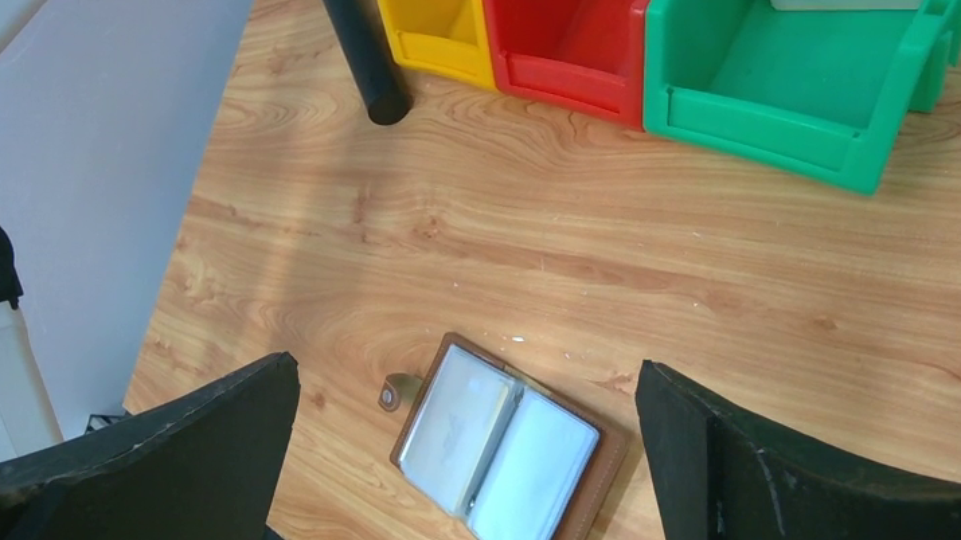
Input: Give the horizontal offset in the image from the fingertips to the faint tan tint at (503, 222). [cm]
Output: right 1.6 cm
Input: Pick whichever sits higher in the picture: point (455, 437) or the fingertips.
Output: the fingertips
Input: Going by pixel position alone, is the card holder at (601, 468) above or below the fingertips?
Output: below
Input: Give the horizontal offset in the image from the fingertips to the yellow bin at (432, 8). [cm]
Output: left 4.0 cm
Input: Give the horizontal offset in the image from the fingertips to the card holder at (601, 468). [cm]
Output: right 6.7 cm
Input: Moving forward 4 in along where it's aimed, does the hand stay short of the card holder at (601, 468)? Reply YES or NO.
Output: NO
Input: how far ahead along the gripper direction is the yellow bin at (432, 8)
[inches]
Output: 15.4 in
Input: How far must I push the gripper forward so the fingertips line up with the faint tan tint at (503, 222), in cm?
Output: 22.1 cm
